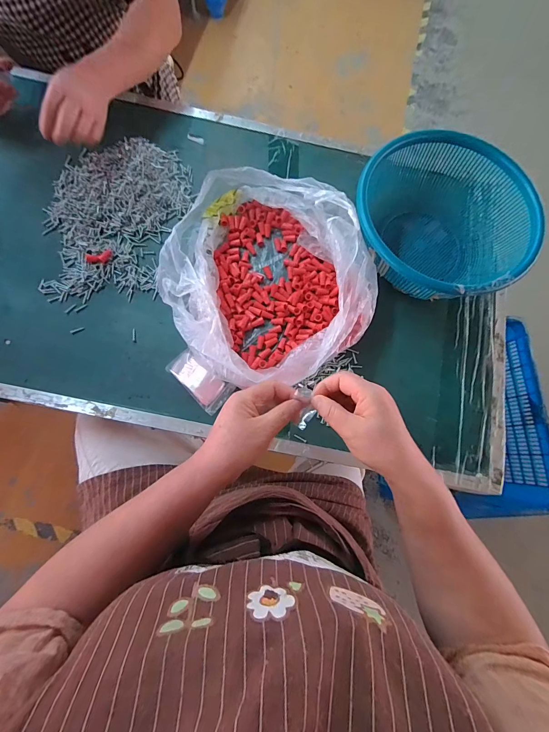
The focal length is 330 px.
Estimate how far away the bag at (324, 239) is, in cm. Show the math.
Endpoints: (156, 279), (377, 279)
Actual size ≈ 35.3 cm
Size in the image = 377 - 156 = 221 px
Distance = focal length × actual size / size in the image = 330 × 35.3 / 221 = 52.7 cm
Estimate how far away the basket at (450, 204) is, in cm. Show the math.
Endpoints: (357, 213), (544, 213)
Actual size ≈ 31.6 cm
Size in the image = 544 - 357 = 187 px
Distance = focal length × actual size / size in the image = 330 × 31.6 / 187 = 55.8 cm
